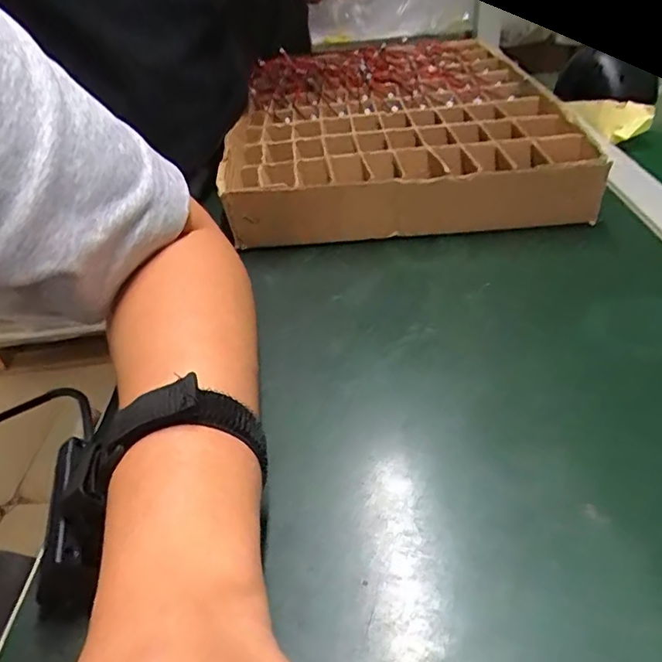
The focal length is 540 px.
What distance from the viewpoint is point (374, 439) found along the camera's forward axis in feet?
1.02

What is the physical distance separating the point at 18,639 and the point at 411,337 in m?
0.26

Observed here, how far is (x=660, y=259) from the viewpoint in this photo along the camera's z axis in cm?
34.2

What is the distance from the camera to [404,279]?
0.41m

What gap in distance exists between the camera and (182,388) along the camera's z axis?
226 millimetres

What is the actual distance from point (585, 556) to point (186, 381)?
18.5 centimetres

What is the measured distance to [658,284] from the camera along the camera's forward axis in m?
0.34

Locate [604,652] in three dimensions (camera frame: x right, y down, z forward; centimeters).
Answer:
(10.3, 12.2, 20.6)

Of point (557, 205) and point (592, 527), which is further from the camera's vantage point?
point (557, 205)

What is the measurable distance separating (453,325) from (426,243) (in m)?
0.10

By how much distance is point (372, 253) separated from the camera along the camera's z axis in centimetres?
44.5

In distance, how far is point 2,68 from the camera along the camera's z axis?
22.8 centimetres

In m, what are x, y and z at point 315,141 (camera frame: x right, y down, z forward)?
(-0.015, -0.174, 0.500)

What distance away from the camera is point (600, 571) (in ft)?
0.74

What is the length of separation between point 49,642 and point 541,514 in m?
0.22

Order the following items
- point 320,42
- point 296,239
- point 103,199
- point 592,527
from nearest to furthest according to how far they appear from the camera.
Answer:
point 592,527, point 103,199, point 296,239, point 320,42

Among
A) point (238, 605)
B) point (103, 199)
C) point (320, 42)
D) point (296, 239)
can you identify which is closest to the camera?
point (238, 605)

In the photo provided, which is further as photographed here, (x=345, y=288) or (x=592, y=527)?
(x=345, y=288)

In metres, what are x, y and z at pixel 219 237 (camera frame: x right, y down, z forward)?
(-0.070, -0.058, 0.340)

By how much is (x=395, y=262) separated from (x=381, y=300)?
46 mm

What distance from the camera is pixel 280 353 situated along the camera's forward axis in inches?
13.80

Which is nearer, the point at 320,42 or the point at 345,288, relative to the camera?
the point at 345,288

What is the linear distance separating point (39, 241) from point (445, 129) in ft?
1.20
